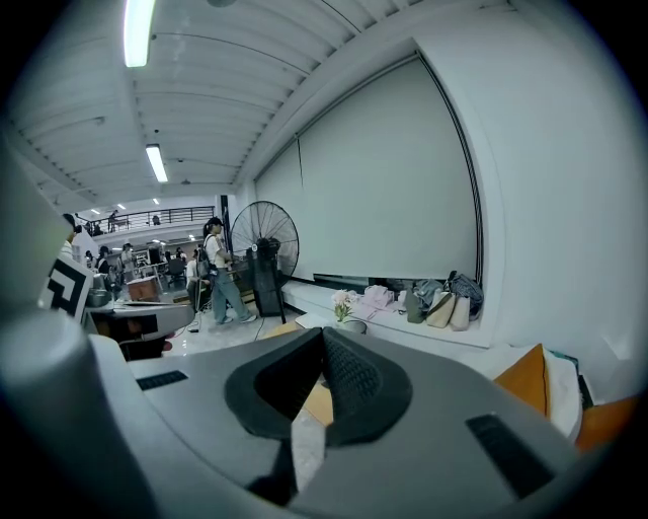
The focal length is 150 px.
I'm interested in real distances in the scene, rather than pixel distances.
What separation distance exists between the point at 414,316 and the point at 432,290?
23.8 centimetres

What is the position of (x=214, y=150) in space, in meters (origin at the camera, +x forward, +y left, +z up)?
(2.060, 2.010, 1.968)

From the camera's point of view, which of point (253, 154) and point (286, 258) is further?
point (253, 154)

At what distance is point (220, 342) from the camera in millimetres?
1536

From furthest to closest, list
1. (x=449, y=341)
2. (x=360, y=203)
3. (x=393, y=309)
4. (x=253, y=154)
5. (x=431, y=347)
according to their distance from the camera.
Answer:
(x=253, y=154) > (x=360, y=203) > (x=393, y=309) > (x=431, y=347) > (x=449, y=341)

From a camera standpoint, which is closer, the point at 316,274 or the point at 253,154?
the point at 316,274

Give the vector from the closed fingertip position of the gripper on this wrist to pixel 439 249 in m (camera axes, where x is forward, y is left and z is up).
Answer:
(0.878, -0.858, 0.124)

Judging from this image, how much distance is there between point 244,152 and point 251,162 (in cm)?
25.5

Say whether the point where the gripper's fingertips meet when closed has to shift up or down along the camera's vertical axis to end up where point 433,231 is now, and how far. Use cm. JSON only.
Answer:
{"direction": "up", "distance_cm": 26.0}

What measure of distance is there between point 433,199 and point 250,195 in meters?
3.388

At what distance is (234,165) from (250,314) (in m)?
3.109

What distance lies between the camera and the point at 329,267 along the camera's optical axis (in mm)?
1838

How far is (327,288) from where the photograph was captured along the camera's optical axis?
2067 mm

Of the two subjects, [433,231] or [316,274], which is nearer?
[433,231]

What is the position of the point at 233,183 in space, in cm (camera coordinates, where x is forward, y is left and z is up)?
(358.4, 252.0, 206.6)

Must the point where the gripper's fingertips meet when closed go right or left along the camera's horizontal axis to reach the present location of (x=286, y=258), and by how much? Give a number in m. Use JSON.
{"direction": "left", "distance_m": 0.325}

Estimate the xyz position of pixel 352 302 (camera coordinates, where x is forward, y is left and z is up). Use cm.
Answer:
(80.4, -14.8, -23.4)

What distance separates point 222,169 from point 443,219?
4.078m

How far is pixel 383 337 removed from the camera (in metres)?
1.191

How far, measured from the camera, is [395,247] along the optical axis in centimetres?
123.2

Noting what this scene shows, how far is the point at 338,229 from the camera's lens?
64.19 inches

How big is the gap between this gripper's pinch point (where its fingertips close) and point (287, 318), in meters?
2.224

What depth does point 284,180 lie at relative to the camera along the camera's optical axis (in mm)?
2213

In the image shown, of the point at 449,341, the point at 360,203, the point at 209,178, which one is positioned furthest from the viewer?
the point at 209,178

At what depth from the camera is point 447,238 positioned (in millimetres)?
934

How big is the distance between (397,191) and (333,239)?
2.754 ft

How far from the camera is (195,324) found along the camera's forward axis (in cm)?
190.6
